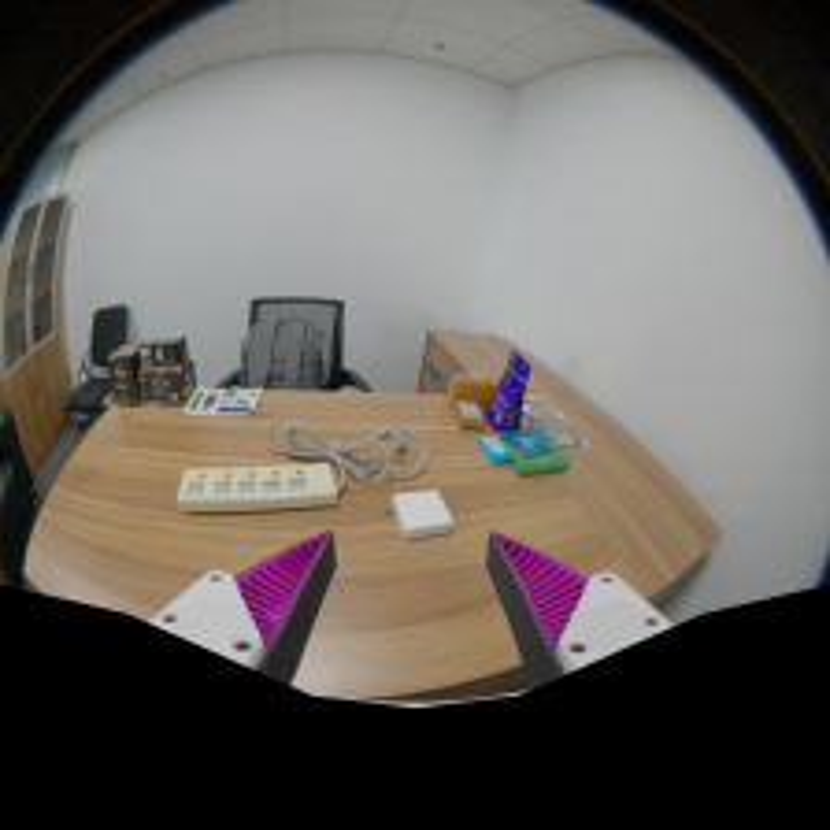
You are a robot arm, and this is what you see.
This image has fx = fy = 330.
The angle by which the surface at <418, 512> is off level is 1 deg.
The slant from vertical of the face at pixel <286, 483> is 88 deg.
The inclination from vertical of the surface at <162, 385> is 4 deg.
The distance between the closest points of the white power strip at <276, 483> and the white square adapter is 9.0 cm.
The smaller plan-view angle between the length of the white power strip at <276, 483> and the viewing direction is 65 deg.
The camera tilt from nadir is 61 deg.
